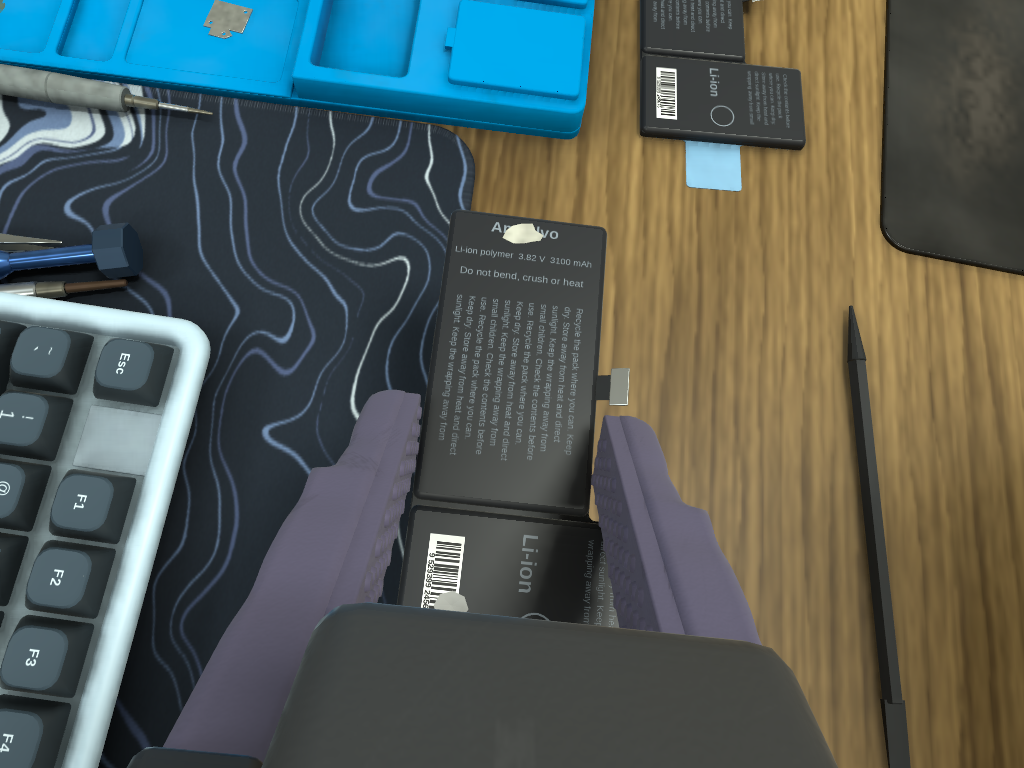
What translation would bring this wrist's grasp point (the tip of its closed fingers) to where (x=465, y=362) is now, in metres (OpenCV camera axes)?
(-0.010, -0.017, 0.007)

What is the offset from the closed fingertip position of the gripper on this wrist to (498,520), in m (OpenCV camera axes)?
(-0.002, 0.018, -0.003)

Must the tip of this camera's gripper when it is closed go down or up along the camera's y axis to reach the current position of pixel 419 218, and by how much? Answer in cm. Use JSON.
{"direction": "up", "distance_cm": 6.8}

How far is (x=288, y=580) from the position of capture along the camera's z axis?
3.92 inches

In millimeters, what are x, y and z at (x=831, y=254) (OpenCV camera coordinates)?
(112, -45, 266)

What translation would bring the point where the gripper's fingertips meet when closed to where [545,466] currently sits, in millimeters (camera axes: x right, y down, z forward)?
(8, 7, 1)

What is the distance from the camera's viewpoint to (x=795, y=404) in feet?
0.81

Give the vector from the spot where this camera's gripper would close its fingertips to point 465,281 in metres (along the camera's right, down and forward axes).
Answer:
(-0.010, -0.037, 0.014)

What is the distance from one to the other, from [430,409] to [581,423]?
0.113ft

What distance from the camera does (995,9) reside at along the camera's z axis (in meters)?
0.30

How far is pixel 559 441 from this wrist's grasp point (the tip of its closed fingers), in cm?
1.2

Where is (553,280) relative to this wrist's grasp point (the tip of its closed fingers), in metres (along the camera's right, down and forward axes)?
(0.011, -0.037, 0.015)

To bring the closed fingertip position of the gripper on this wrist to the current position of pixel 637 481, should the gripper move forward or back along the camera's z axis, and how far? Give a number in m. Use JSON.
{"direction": "back", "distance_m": 0.030}

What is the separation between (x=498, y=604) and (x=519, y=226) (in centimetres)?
9.0

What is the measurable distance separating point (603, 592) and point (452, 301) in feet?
0.24

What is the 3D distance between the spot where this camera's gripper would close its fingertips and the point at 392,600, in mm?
79

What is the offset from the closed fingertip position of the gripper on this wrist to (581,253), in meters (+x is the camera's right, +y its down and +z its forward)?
(0.018, -0.044, 0.018)

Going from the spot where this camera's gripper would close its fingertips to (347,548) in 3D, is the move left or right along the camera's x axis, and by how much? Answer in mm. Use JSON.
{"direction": "left", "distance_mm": 23}

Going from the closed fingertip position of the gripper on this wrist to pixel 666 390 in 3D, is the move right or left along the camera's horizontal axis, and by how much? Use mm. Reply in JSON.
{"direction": "right", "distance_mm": 51}

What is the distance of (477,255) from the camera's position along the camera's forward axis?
0.18 meters
